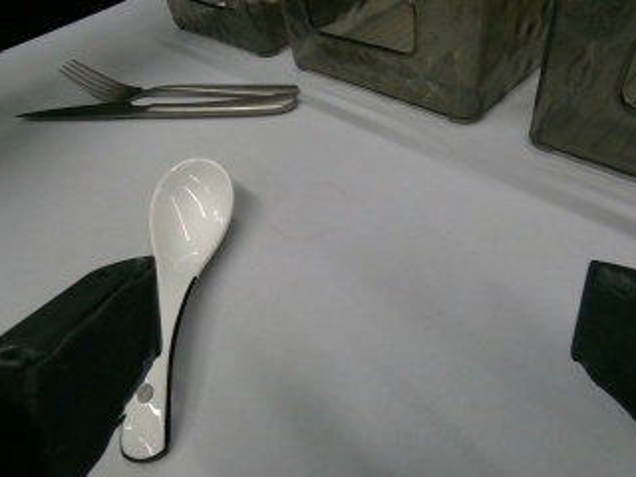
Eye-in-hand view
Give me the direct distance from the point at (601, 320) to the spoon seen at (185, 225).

17.0 cm

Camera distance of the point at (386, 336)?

15.6 cm

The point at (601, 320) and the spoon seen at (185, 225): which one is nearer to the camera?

the point at (601, 320)

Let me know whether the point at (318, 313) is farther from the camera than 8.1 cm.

yes

